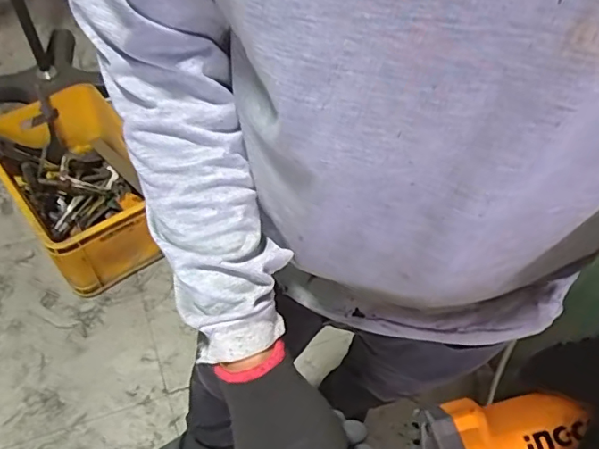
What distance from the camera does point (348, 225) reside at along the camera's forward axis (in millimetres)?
334

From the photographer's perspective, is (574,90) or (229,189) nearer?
(574,90)

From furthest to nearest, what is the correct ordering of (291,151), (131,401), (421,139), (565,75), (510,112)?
(131,401), (291,151), (421,139), (510,112), (565,75)

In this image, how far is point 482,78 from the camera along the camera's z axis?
222mm

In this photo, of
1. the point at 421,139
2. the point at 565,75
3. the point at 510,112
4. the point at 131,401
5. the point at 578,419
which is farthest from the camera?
the point at 131,401

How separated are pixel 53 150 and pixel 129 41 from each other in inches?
56.27

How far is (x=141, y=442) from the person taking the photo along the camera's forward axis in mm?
1234

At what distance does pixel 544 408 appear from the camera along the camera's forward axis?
33.8cm

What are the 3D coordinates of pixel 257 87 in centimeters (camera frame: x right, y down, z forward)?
(-2.7, -8.4, 32.9)

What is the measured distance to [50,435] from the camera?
1.216 metres

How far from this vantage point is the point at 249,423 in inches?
14.11

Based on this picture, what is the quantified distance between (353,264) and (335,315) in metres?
0.127

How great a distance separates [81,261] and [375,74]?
1.290 meters

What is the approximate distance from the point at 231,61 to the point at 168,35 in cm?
4.8

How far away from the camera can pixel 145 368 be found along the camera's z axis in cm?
135.4

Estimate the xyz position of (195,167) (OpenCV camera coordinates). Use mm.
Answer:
(-71, -38, 351)

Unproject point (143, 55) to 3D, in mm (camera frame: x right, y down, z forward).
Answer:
(-99, -106, 331)

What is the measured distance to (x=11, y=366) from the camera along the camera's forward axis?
1311 millimetres

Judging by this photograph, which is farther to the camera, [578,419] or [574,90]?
[578,419]

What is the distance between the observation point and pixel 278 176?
343mm

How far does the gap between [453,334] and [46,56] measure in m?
1.986

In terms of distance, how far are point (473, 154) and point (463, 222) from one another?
5.3 centimetres

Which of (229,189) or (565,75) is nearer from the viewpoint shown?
(565,75)
